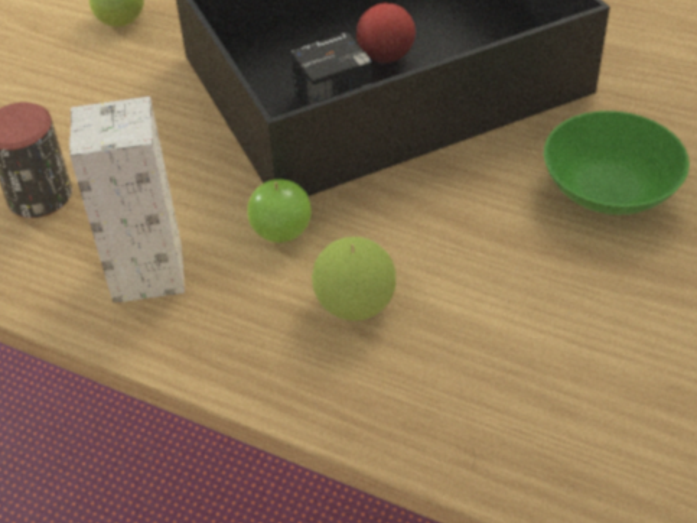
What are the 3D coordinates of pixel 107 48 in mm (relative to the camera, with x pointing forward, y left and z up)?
(1377, 309, 273)

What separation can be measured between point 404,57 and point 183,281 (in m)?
0.42

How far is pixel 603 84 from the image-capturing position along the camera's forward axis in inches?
50.78

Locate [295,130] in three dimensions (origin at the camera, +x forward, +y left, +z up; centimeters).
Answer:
(110.8, 5.4, 13.3)

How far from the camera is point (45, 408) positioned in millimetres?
1889

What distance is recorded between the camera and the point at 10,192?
45.19 inches

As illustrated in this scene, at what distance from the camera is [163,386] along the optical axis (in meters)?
1.02

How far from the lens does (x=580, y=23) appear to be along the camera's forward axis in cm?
118.8

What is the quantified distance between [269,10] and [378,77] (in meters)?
0.17

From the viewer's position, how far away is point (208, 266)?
112.2 cm

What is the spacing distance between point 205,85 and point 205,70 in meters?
0.04

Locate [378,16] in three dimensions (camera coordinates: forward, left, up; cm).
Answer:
(127.9, -3.6, 28.7)

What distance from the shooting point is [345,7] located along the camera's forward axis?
1408 mm

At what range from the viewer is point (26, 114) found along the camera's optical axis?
1.12m

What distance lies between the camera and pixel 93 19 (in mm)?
1421
